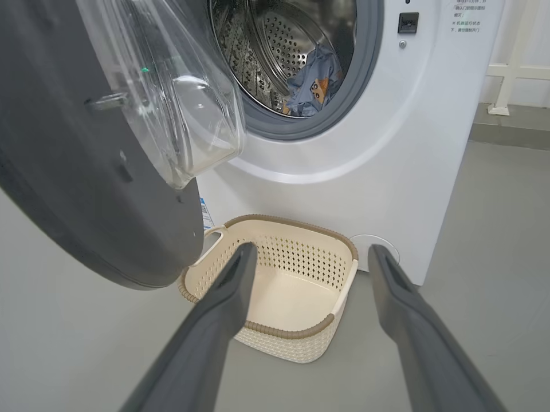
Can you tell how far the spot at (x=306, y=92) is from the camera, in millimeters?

about 510 millimeters

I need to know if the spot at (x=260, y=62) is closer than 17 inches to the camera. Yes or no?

no

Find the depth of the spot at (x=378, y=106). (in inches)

about 14.7 inches

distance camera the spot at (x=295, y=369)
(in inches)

about 17.6 inches

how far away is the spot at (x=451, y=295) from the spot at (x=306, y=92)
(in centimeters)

about 46.9 centimeters

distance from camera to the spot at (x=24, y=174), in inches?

about 5.1 inches

